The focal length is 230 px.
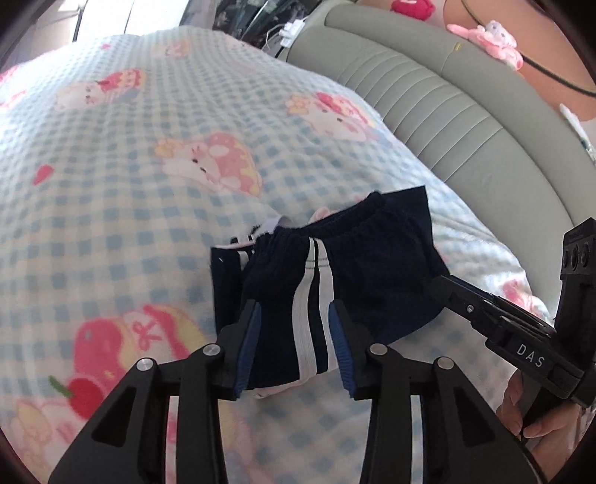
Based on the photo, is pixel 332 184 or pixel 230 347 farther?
pixel 332 184

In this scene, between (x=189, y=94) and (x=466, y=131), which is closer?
(x=189, y=94)

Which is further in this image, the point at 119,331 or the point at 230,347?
the point at 119,331

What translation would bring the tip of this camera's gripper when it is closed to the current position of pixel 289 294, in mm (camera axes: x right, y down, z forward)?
(-2, -7, 7)

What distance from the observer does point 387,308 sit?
0.157 metres

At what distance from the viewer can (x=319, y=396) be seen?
0.156m

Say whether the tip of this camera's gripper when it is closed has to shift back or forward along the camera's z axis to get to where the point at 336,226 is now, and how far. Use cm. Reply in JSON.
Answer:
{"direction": "forward", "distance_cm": 5.0}

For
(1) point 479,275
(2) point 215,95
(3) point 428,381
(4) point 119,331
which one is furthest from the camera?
(2) point 215,95

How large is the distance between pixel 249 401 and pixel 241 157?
29.1 centimetres

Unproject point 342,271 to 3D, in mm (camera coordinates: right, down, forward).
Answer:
(34, 17, 157)

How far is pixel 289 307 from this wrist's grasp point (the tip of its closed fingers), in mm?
5

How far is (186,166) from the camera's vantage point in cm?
24.9

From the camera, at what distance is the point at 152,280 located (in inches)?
6.27

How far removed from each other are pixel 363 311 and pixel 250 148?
276mm

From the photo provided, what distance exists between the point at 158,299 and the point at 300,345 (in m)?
0.114

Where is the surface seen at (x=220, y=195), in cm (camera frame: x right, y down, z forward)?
(-8.3, -6.0, 25.0)

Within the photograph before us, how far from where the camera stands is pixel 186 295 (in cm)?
16.7

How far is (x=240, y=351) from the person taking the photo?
8.1 cm

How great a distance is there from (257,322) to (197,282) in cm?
9.4

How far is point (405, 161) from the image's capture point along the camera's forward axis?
0.397m

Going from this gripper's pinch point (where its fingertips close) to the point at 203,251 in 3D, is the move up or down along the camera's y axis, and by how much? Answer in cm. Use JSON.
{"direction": "up", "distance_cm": 3.1}

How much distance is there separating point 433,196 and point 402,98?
0.375 meters

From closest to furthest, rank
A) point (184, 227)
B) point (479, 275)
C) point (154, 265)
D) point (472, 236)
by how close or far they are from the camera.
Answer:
point (154, 265)
point (184, 227)
point (479, 275)
point (472, 236)

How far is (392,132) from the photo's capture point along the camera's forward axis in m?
0.542

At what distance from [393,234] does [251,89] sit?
42.7 centimetres

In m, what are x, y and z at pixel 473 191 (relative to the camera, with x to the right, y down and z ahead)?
(0.429, -0.133, 0.408)

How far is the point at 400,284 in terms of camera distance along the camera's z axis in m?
0.166
